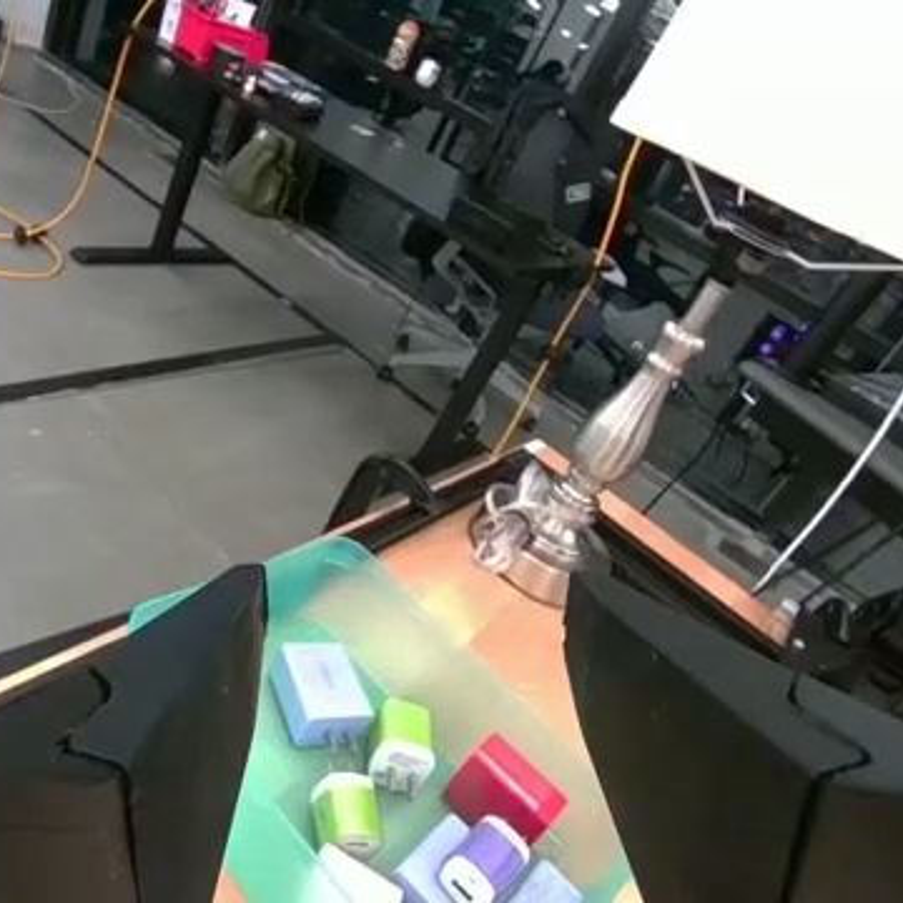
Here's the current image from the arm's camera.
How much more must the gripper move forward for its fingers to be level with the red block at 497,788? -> 10.2 inches
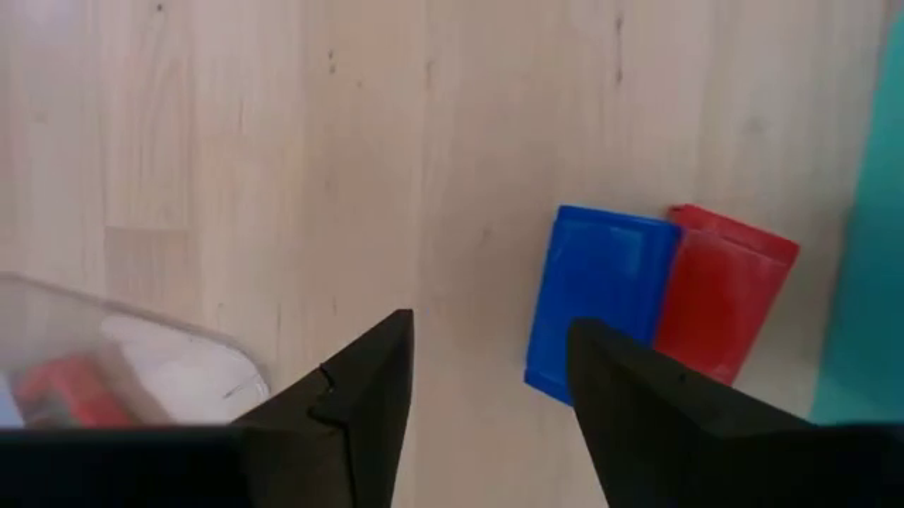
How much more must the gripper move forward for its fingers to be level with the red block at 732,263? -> 1.0 inches
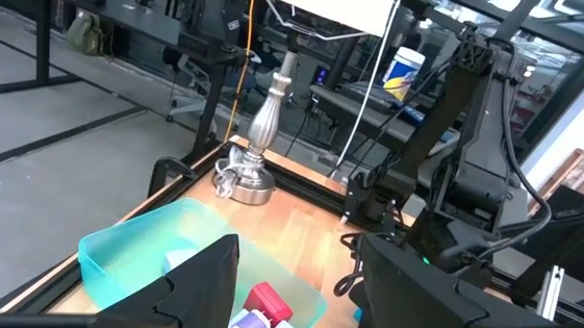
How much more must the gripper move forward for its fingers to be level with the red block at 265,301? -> 9.6 inches
